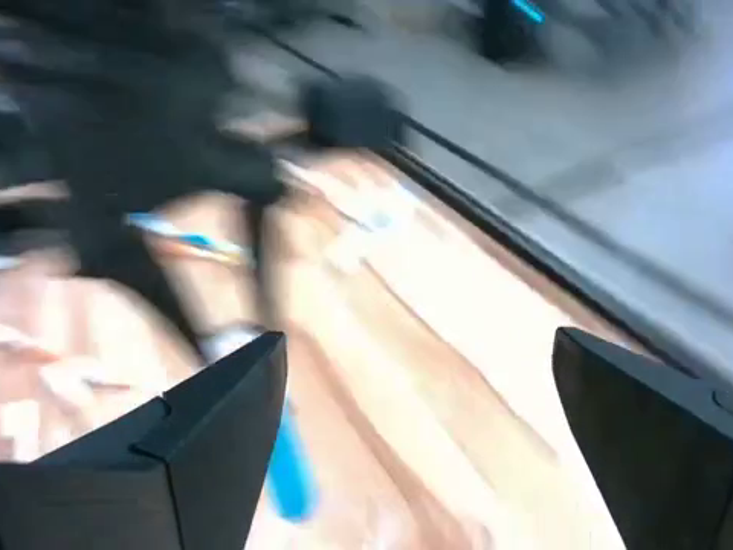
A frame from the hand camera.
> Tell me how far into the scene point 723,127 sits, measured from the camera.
2410mm
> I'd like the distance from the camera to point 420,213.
589mm
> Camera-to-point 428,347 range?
431mm
